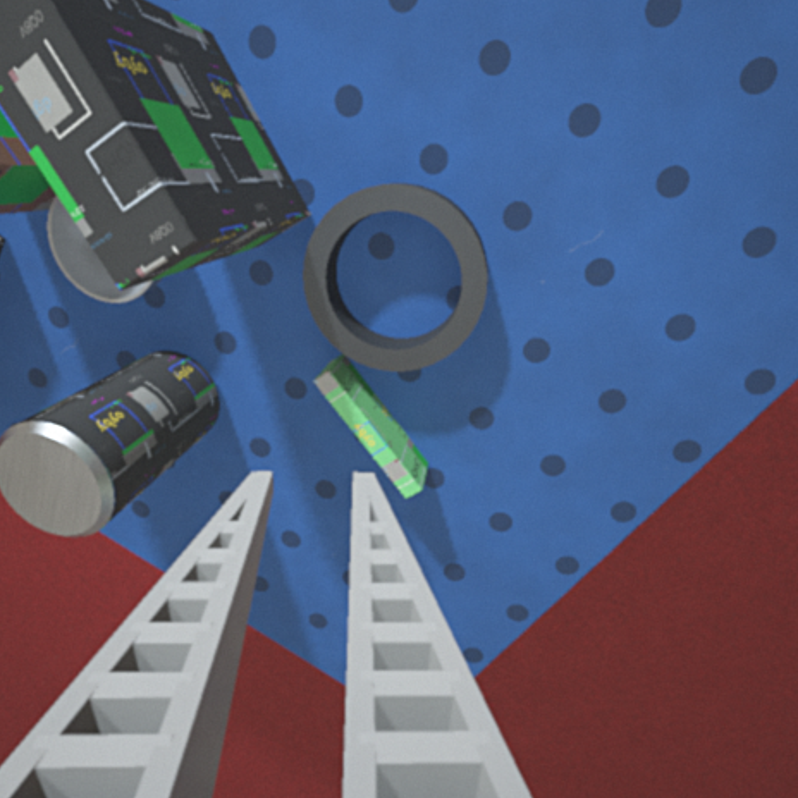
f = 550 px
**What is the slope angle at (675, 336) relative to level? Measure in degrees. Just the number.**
0

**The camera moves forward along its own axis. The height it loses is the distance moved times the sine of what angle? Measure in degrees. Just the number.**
66

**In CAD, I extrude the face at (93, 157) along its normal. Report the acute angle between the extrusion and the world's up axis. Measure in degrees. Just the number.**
0

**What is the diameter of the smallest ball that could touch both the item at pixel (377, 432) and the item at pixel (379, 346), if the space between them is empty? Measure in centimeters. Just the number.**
0.9

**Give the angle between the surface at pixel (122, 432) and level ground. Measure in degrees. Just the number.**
90

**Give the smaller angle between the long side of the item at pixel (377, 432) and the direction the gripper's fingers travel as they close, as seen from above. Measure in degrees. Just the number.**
51

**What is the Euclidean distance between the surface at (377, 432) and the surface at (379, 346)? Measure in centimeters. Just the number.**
5.1

